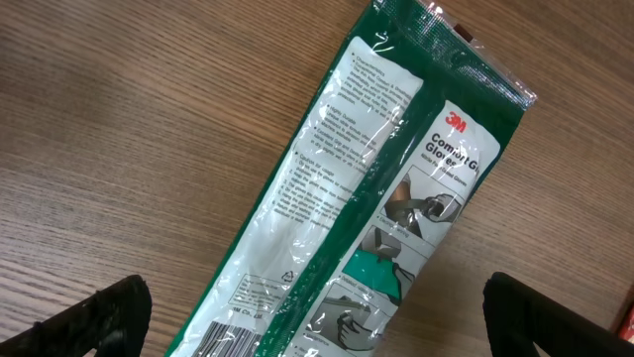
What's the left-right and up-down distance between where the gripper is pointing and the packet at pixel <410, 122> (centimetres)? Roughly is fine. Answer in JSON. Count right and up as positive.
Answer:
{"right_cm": 6, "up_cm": 2}
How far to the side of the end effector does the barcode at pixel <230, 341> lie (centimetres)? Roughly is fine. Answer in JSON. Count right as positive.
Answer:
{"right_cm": -6}
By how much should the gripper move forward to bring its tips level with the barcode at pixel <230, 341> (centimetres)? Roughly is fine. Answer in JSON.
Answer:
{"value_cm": 7}
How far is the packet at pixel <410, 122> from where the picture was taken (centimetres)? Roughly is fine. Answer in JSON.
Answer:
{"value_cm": 20}
